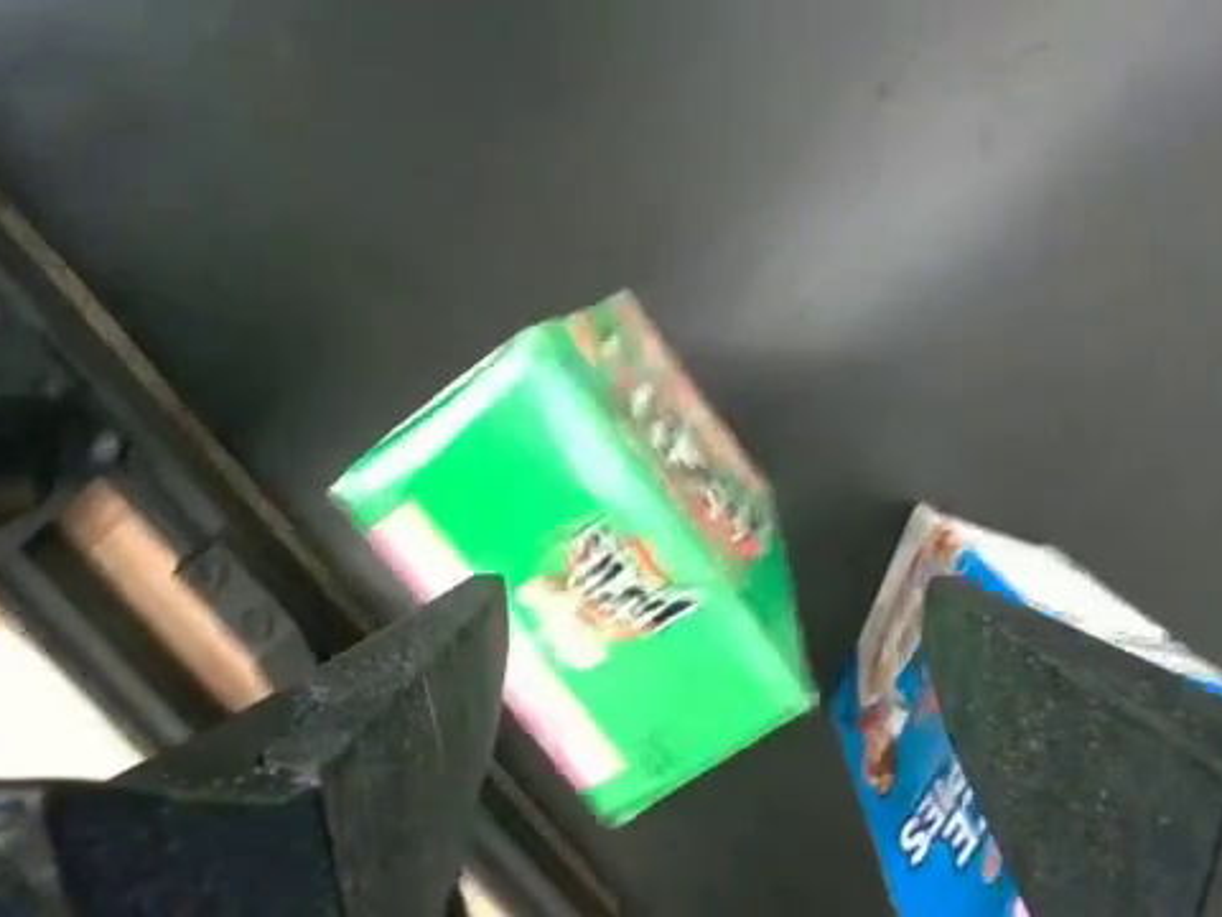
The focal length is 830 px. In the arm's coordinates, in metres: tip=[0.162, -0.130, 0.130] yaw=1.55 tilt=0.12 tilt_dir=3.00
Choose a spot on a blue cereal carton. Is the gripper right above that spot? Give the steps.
Blue cereal carton: at (950, 880)
Spot straight below the gripper: (703, 545)
Error right in the image ≈ 0.050 m
Error up in the image ≈ -0.072 m
Image right, in the arm's axes = (cos(yaw), sin(yaw)) = (cos(1.55), sin(1.55)) = (0.021, 1.000)
Image up, in the arm's axes = (-sin(yaw), cos(yaw)) = (-1.000, 0.021)
Move = error right · image right + error up · image up = 0.050 · (0.021, 1.000) + (-0.072) · (-1.000, 0.021) = (0.073, 0.048) m
Goal = tip + move = (0.162, -0.130) + (0.073, 0.048) = (0.235, -0.082) m
Length of the move = √(0.073² + 0.048²) = 0.087 m
Lined up (within 0.02 m)? 0.087 ≥ 0.02, so no
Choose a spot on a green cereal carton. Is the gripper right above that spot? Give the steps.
Green cereal carton: at (571, 482)
Spot straight below the gripper: (703, 545)
Error right in the image ≈ -0.021 m
Error up in the image ≈ 0.011 m
Image right, in the arm's axes = (cos(yaw), sin(yaw)) = (cos(1.55), sin(1.55)) = (0.021, 1.000)
Image up, in the arm's axes = (-sin(yaw), cos(yaw)) = (-1.000, 0.021)
Move = error right · image right + error up · image up = -0.021 · (0.021, 1.000) + 0.011 · (-1.000, 0.021) = (-0.011, -0.021) m
Goal = tip + move = (0.162, -0.130) + (-0.011, -0.021) = (0.151, -0.151) m
Length of the move = √((-0.011)² + (-0.021)²) = 0.024 m
Lined up (within 0.02 m)? 0.024 ≥ 0.02, so no
